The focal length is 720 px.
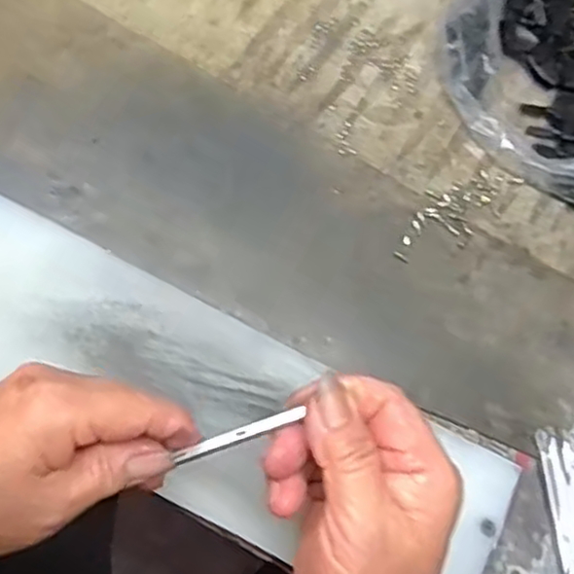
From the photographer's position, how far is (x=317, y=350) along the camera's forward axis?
379 millimetres

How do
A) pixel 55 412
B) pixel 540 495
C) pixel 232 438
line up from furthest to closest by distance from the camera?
pixel 540 495
pixel 232 438
pixel 55 412

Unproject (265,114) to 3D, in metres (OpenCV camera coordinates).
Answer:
(-0.013, -0.100, 0.415)

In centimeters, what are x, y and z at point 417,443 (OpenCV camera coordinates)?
(4.8, 5.8, 27.8)

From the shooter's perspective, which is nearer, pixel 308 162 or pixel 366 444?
pixel 366 444

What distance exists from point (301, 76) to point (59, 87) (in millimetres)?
142

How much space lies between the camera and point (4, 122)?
0.39 m

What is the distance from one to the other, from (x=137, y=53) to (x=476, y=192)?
212 millimetres

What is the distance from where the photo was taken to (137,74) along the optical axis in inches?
16.09

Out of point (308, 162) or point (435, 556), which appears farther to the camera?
point (308, 162)

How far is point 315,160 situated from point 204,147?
64 mm

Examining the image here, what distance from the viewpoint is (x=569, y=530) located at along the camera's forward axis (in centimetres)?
37.3

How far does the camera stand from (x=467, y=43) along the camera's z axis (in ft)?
1.36

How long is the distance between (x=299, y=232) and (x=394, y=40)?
0.462 ft

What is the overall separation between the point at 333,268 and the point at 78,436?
183mm

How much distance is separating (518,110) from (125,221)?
240 mm

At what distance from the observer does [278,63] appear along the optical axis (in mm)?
426

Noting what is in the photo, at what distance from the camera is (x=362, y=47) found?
437 millimetres

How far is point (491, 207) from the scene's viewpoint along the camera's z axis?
1.384 ft

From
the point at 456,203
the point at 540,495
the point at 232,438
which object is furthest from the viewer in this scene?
the point at 456,203

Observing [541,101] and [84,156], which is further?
[541,101]

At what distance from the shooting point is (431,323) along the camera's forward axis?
39.3 cm

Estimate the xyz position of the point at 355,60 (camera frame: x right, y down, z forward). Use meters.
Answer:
(0.041, -0.136, 0.434)
